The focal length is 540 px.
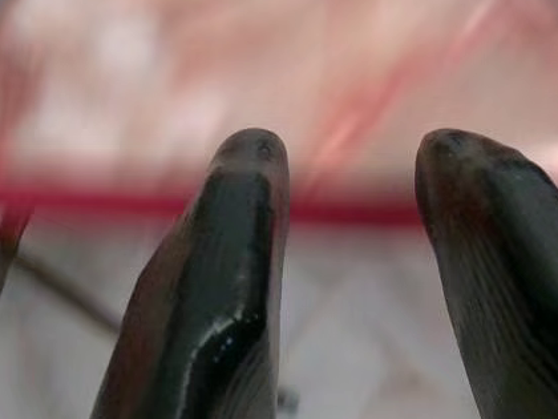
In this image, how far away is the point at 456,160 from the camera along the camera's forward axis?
0.076m

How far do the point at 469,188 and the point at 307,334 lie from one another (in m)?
0.831

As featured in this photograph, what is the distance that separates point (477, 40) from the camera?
163 mm

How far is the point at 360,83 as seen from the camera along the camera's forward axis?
17.3cm

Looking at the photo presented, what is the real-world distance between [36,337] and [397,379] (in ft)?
1.927

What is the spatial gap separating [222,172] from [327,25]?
13.3 cm

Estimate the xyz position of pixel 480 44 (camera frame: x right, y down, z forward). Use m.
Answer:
(0.063, -0.051, 0.162)

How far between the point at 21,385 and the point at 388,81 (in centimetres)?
86.8

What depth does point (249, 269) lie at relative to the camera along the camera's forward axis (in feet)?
0.205

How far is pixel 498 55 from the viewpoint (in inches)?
6.31

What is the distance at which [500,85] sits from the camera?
156 millimetres

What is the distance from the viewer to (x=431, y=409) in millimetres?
806

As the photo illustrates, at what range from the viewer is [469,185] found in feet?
0.233

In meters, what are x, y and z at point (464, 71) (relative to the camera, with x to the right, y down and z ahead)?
(0.056, -0.042, 0.158)

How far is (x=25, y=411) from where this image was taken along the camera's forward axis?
83.0 cm

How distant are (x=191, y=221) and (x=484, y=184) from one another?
38 mm

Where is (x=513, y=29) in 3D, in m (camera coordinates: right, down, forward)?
(0.075, -0.057, 0.165)
